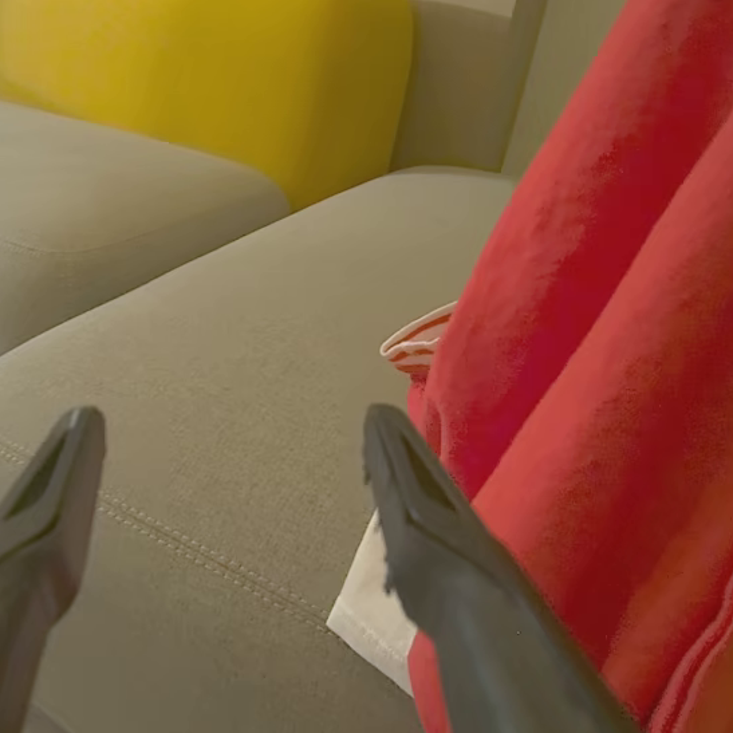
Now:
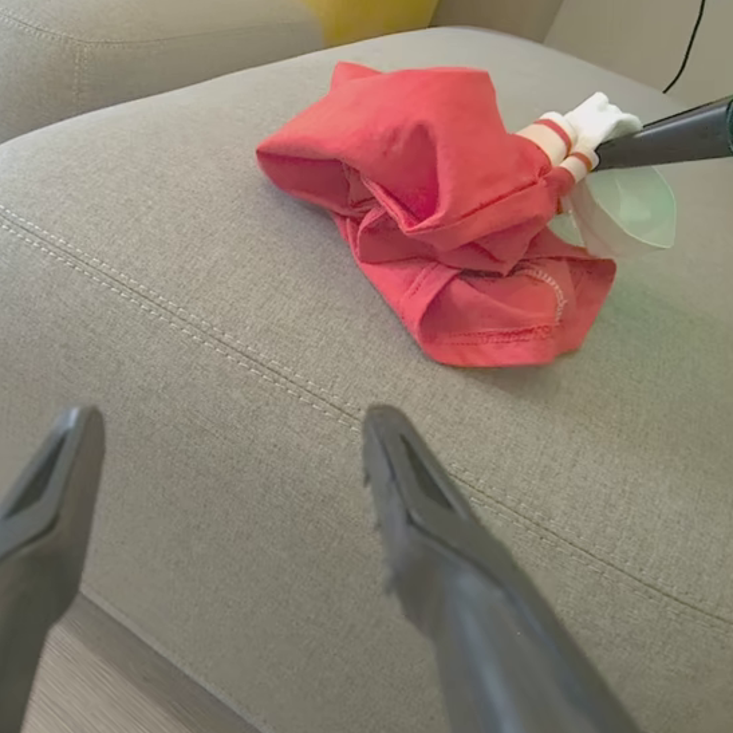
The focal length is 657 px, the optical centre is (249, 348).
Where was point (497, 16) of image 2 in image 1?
[449, 151]
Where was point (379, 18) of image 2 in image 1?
[336, 174]
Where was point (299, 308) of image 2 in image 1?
[195, 484]
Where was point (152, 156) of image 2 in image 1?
[95, 365]
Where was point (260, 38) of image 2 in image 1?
[225, 215]
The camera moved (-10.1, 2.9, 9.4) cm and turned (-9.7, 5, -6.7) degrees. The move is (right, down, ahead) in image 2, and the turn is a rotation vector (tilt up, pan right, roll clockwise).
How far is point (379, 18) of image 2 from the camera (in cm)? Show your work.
In image 1: (336, 174)
Lens distortion: small
Corrected for the turn = (336, 174) rotated by (9.7, -5, 6.7) degrees = (309, 60)
Shift in x = 309 − 379 = -70 px
Pixels from centre = 309 − 249 = 60 px
Depth = (focal length × move right − pixels from centre × move ahead) ÷ shift = (657 × (-10.1) − 60 × 9.4) ÷ (-70) = (-6635.7 − 564) ÷ (-70) = -7199.7 ÷ (-70) = 102.9 cm
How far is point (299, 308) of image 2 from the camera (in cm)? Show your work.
In image 1: (195, 484)
Lens distortion: small
Corrected for the turn = (195, 484) rotated by (9.7, -5, 6.7) degrees = (129, 362)
Shift in x = 129 − 299 = -170 px
Pixels from centre = 129 − 249 = -120 px
Depth = (focal length × move right − pixels from centre × move ahead) ÷ shift = (657 × (-10.1) − (-120) × 9.4) ÷ (-170) = (-6635.7 − (-1128)) ÷ (-170) = -5507.7 ÷ (-170) = 32.4 cm
